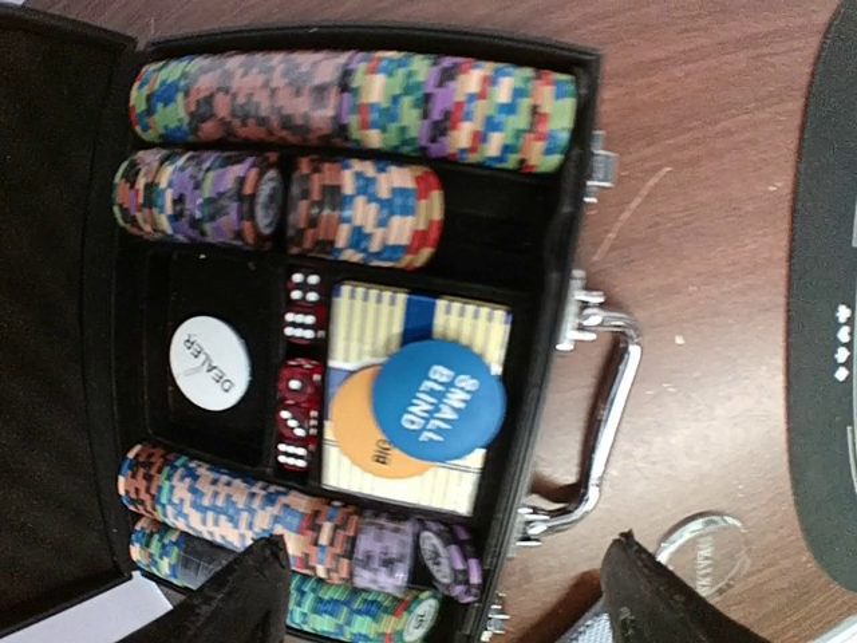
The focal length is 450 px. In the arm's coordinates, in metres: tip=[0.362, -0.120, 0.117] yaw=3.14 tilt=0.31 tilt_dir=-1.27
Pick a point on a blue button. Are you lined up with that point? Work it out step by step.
Blue button: at (438, 401)
Where the gripper would land: (466, 447)
Error right in the image ≈ -0.010 m
Error up in the image ≈ 0.018 m
Image right, in the arm's axes = (cos(yaw), sin(yaw)) = (cos(3.14), sin(3.14)) = (-1.000, 0.002)
Image up, in the arm's axes = (-sin(yaw), cos(yaw)) = (-0.002, -1.000)
Move = error right · image right + error up · image up = -0.010 · (-1.000, 0.002) + 0.018 · (-0.002, -1.000) = (0.010, -0.018) m
Goal = tip + move = (0.362, -0.120) + (0.010, -0.018) = (0.372, -0.138) m
Length of the move = √(0.010² + (-0.018)²) = 0.021 m
Lined up (within 0.02 m)? 0.021 ≥ 0.02, so no
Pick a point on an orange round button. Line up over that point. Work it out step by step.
Orange round button: at (358, 434)
Where the gripper would land: (466, 447)
Error right in the image ≈ -0.043 m
Error up in the image ≈ 0.002 m
Image right, in the arm's axes = (cos(yaw), sin(yaw)) = (cos(3.14), sin(3.14)) = (-1.000, 0.002)
Image up, in the arm's axes = (-sin(yaw), cos(yaw)) = (-0.002, -1.000)
Move = error right · image right + error up · image up = -0.043 · (-1.000, 0.002) + 0.002 · (-0.002, -1.000) = (0.043, -0.002) m
Goal = tip + move = (0.362, -0.120) + (0.043, -0.002) = (0.405, -0.122) m
Length of the move = √(0.043² + (-0.002)²) = 0.043 m
Lined up to begin with (within 0.02 m)? 0.043 ≥ 0.02, so no
